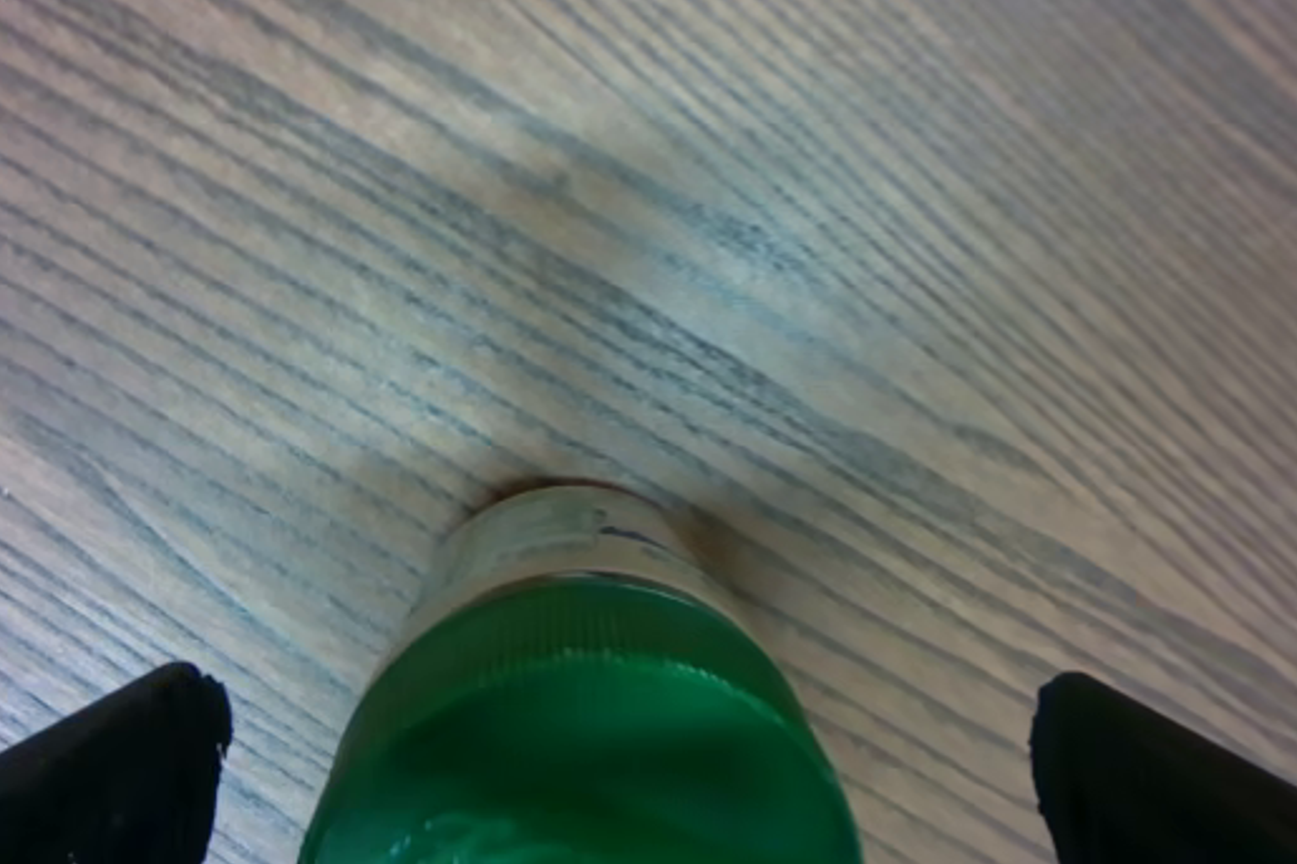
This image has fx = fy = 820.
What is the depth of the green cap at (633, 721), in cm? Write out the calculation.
Actual span ≈ 4.9 cm
Opposite edges: (351, 721), (804, 721)
Span in pixels = 804 − 351 = 453 px
Distance from the camera = focal length × actual span / span in pixels = 820 × 4.9 / 453 = 8.9 cm
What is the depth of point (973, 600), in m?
0.183
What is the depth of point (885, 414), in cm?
17.6
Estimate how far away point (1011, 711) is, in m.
0.187
